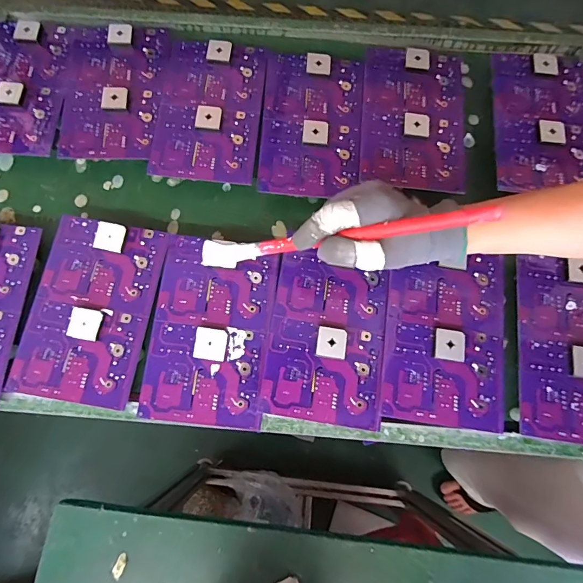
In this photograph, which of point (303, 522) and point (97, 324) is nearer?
point (97, 324)

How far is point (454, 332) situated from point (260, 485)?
2.603ft

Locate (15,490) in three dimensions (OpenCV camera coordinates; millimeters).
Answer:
(-825, 592, 1183)

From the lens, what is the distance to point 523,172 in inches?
18.87

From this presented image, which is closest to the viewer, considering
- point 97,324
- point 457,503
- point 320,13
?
point 97,324

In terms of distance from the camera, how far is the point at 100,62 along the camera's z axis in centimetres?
49.5

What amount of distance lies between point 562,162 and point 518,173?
5.0 cm

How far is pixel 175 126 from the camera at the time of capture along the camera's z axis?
476 millimetres

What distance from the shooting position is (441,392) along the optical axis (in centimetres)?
41.9

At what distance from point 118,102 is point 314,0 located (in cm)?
157.6

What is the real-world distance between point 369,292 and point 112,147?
1.161ft

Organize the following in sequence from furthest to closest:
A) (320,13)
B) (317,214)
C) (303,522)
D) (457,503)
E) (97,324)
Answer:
(320,13)
(457,503)
(303,522)
(97,324)
(317,214)

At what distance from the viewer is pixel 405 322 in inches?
17.02

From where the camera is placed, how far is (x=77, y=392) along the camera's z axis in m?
0.41

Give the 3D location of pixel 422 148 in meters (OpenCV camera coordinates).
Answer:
(0.160, -0.175, 0.478)

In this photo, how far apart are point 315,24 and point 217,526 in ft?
2.12

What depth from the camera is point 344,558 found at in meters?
0.44

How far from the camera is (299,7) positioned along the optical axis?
1662mm

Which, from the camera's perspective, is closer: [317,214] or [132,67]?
[317,214]

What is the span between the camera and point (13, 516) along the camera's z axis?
1151 millimetres

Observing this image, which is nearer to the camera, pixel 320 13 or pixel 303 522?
pixel 303 522

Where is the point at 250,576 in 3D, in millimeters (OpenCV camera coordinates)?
(-45, 306, 439)

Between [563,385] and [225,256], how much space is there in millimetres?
376
